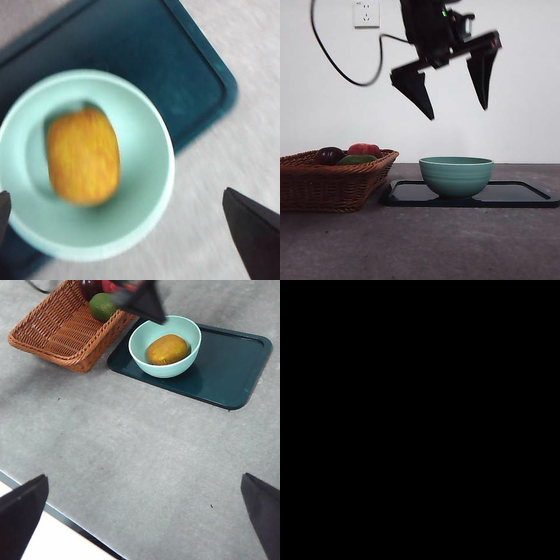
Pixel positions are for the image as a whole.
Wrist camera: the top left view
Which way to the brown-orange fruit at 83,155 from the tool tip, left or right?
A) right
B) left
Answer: B
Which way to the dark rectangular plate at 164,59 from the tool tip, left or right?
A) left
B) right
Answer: B
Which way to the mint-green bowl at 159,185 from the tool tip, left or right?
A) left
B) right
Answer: B
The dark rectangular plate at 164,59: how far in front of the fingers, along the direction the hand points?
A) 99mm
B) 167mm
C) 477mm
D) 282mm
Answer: B
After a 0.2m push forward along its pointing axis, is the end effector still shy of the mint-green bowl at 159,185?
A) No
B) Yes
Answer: A
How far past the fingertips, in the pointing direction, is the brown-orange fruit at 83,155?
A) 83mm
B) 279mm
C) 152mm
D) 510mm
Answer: A
